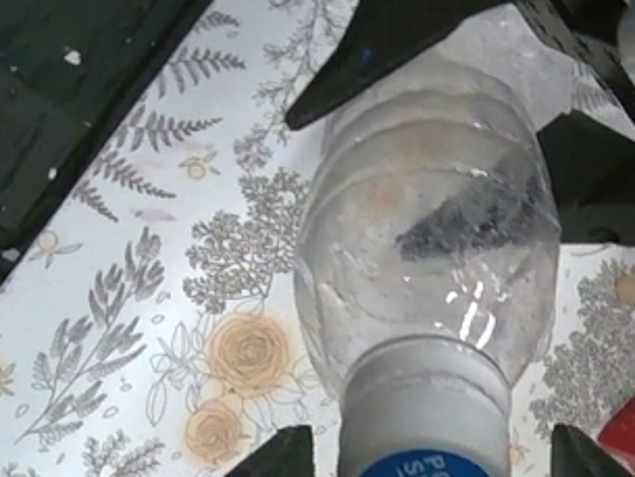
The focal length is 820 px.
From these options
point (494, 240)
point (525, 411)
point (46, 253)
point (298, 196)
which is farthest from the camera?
point (525, 411)

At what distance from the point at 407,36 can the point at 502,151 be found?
0.05 m

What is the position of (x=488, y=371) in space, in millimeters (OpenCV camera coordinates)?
(30, 24, 143)

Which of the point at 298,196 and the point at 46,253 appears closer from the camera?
the point at 46,253

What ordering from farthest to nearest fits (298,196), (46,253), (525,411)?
1. (525,411)
2. (298,196)
3. (46,253)

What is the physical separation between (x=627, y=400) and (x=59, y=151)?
0.34 m

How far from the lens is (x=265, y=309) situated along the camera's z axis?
41.1 centimetres

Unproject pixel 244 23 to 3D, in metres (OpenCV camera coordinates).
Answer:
(-0.033, -0.101, 0.415)

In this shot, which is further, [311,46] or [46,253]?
[311,46]

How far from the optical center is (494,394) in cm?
14.0

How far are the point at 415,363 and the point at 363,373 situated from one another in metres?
0.01

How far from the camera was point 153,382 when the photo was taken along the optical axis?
1.290ft

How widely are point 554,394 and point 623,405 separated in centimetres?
5.2

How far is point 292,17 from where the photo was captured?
42.3 cm

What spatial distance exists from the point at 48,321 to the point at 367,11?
22.3cm

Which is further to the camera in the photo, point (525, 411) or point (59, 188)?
point (525, 411)

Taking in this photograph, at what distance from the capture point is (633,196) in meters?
0.21

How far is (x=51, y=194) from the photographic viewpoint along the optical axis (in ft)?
1.27

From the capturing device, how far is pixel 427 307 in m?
0.15

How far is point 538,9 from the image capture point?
209 mm

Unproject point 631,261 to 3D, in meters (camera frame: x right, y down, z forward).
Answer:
(0.192, 0.013, 0.483)

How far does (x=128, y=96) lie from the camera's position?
40.0 cm

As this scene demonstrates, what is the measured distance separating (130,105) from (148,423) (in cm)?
14.7
